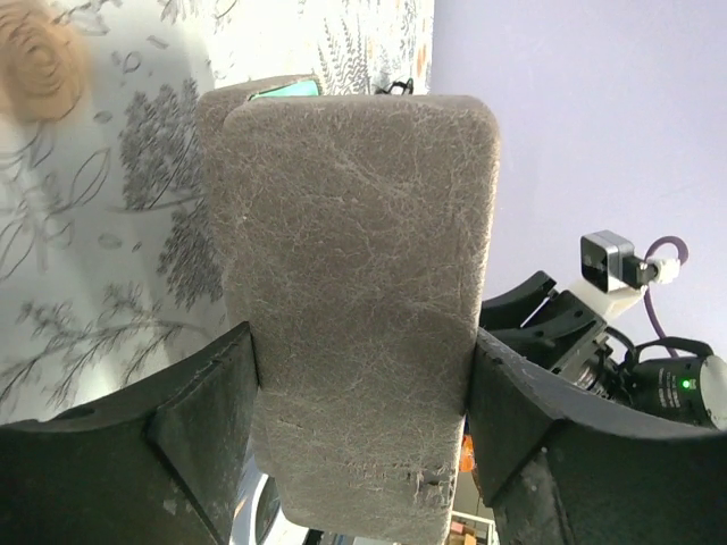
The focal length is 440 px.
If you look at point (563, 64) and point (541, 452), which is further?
point (563, 64)

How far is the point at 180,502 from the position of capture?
8.7 cm

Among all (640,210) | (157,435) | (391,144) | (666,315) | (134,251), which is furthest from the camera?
(666,315)

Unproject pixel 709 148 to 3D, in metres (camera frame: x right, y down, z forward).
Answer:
(0.528, -0.197, 0.672)

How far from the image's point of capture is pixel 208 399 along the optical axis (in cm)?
10.1

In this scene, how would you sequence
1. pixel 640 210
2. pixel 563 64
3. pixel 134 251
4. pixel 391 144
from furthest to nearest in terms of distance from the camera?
pixel 640 210
pixel 563 64
pixel 134 251
pixel 391 144

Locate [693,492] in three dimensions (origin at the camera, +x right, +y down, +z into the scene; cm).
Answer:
(3.8, 2.5, 5.0)

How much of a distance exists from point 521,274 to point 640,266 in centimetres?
51.6

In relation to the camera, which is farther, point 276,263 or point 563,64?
point 563,64

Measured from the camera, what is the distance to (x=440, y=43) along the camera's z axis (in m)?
0.71

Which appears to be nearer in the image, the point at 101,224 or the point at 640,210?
the point at 101,224

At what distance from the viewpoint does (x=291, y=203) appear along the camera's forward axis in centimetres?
10.8

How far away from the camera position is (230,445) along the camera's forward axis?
0.386 ft

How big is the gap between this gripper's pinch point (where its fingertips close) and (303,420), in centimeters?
3.3

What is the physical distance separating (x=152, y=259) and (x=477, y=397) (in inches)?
4.73

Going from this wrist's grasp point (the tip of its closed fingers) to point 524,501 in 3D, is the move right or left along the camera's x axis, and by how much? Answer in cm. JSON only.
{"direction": "right", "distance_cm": 3.6}

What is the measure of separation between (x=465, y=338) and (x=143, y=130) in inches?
4.86

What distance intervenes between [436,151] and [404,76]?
0.48 m

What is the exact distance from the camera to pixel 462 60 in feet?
2.34

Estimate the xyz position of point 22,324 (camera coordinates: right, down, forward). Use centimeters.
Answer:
(-8.9, 1.2, 11.4)

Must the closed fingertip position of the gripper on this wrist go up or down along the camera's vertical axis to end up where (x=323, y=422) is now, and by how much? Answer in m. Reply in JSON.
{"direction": "down", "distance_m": 0.027}

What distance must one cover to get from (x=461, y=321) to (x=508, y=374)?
0.02m

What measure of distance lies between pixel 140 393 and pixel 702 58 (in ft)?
2.74

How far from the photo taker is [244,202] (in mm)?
110

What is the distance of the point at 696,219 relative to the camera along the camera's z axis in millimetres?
715

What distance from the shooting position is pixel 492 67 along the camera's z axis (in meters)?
0.71

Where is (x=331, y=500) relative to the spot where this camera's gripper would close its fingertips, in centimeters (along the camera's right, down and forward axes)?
(-1.0, 5.9, 0.6)
